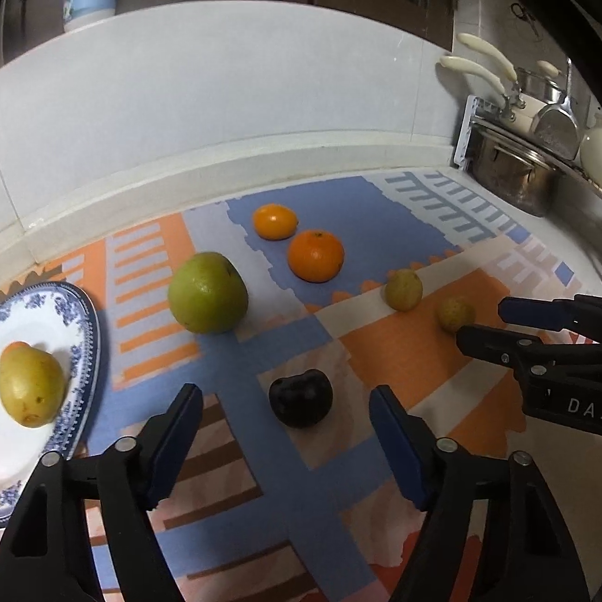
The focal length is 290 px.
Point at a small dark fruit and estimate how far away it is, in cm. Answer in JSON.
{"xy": [300, 400], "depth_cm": 12.5}
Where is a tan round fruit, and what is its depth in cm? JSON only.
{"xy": [454, 312], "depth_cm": 16.6}
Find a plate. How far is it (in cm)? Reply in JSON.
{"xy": [53, 316], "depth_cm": 17.6}
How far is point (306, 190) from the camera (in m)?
0.31
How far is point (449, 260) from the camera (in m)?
0.23
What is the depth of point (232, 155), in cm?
29.0
